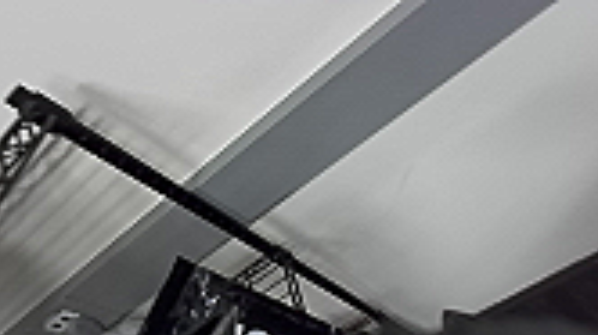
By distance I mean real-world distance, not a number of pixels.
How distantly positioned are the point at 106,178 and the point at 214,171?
0.166m

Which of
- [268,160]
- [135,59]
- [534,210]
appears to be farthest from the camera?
[534,210]

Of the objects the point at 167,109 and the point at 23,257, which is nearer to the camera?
the point at 167,109

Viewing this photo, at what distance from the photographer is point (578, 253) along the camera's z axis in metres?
1.090

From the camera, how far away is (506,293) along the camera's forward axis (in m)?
1.160

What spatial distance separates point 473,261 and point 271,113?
0.857m

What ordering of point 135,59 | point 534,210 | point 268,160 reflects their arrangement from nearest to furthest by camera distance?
point 135,59
point 268,160
point 534,210

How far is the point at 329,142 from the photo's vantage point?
0.460 metres

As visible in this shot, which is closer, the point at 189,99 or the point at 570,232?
the point at 189,99

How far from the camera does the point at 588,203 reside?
2.962 ft

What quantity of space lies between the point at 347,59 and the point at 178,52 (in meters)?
0.203

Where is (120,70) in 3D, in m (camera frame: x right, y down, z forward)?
(-0.205, -0.112, 0.356)

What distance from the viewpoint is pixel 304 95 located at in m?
0.407

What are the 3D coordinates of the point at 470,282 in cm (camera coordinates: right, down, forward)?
(56.3, 38.0, 104.0)

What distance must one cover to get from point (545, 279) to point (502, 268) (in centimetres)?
26.9

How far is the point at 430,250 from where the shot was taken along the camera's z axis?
2.841 ft

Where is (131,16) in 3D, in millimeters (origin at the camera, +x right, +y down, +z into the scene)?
(-180, -163, 334)

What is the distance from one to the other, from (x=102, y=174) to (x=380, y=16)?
0.434 m

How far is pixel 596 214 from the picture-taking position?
37.36 inches

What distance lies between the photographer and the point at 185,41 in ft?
1.180

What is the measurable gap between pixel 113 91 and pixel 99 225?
0.240 m

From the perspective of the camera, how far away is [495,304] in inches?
46.52

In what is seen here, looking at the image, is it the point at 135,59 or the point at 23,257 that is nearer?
the point at 135,59
